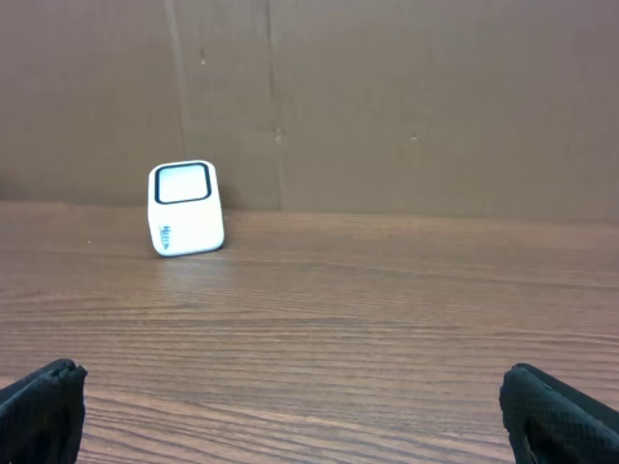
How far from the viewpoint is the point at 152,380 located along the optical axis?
0.34m

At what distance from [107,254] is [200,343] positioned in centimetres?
24.3

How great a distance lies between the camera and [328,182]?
0.62 metres

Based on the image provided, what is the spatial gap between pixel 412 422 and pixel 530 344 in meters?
0.14

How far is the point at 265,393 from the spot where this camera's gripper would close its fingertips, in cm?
25.2

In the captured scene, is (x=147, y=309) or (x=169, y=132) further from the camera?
(x=169, y=132)

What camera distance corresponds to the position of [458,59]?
52.1 centimetres

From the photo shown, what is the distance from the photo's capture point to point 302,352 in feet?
1.21

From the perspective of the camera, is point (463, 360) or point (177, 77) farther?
point (177, 77)

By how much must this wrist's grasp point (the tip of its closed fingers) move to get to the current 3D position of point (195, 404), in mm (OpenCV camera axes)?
(-86, 98, 225)

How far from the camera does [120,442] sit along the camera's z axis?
0.29 metres

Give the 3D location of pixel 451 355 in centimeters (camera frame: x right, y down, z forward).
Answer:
(12.2, 10.5, 35.9)

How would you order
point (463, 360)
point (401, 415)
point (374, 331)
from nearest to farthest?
point (401, 415) → point (463, 360) → point (374, 331)

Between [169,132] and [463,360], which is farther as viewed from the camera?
[169,132]

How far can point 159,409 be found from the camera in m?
0.32

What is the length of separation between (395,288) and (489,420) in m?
0.17

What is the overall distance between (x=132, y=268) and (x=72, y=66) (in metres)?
0.35

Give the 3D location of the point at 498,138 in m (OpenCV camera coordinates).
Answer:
(0.248, -0.123, 0.551)

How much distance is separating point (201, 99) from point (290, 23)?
0.550 ft

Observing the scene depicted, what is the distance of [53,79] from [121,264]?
1.149ft

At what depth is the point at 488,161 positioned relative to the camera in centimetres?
56.7

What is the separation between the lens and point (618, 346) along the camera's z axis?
14.19 inches

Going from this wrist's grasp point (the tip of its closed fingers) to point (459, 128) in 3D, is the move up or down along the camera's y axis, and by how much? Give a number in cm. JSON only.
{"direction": "up", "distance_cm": 17.2}

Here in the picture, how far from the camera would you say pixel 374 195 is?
2.029 feet

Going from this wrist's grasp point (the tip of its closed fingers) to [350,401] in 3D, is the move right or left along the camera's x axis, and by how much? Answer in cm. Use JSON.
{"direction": "right", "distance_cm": 3.2}

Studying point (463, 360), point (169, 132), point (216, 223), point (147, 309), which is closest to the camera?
point (463, 360)

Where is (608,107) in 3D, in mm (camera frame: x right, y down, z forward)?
(365, -152, 512)
